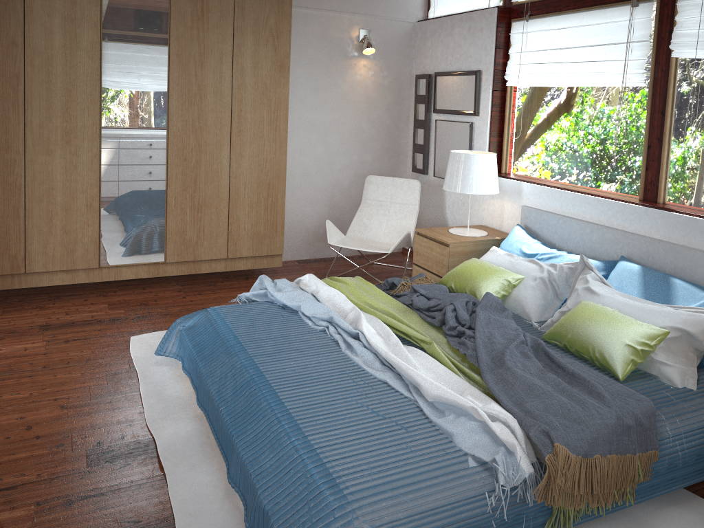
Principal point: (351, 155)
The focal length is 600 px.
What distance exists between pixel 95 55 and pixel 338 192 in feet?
7.85

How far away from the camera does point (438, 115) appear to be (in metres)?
5.26

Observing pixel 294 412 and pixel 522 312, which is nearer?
pixel 294 412

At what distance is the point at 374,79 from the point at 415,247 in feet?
5.82

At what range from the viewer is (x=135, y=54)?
13.3ft

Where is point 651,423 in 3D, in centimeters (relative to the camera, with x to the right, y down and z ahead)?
(106, 95, 212)

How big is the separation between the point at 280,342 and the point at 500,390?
107 cm

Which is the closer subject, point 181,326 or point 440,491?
point 440,491

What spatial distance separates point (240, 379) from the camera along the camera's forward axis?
96.6 inches

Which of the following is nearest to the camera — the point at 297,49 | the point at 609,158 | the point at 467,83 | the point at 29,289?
the point at 609,158

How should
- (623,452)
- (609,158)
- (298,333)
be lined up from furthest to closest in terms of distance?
1. (609,158)
2. (298,333)
3. (623,452)

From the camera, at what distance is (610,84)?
12.2 ft

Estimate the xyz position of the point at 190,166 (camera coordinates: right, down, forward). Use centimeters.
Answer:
(-115, 8, 427)

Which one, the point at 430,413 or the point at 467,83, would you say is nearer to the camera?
the point at 430,413

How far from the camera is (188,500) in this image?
209cm

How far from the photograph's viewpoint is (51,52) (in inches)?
150

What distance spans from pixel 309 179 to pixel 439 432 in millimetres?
3403

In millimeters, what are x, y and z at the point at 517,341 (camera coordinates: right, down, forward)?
(686, 773, 2489)

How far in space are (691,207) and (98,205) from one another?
3.64m

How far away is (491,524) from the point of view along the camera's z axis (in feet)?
5.89

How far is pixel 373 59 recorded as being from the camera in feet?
17.9

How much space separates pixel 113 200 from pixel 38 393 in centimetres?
152

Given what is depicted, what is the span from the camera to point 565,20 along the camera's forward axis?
13.4 ft
